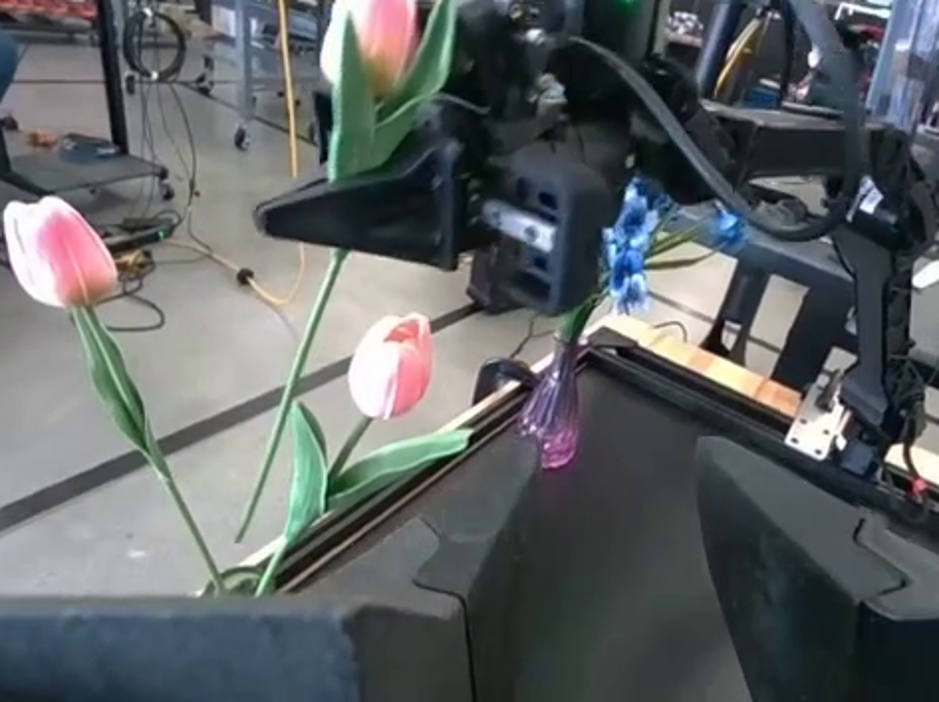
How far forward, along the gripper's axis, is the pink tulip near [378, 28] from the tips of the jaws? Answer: Roughly 17.5 cm
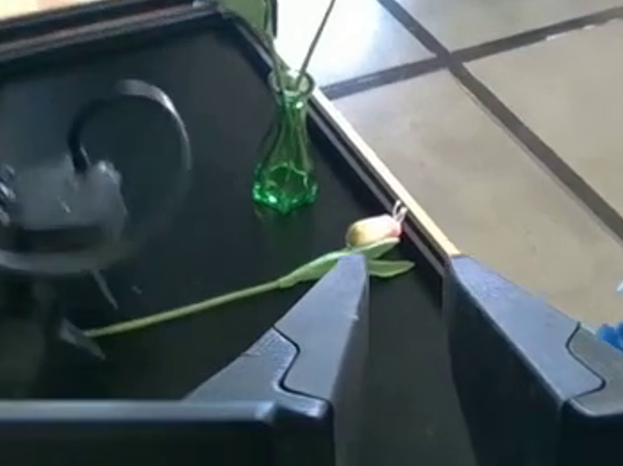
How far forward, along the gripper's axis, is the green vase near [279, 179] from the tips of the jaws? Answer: Roughly 39.6 cm
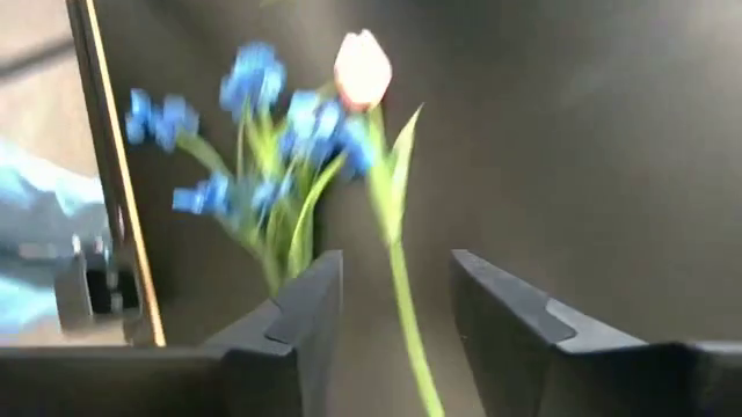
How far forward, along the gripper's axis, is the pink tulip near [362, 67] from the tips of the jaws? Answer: Roughly 20.2 cm
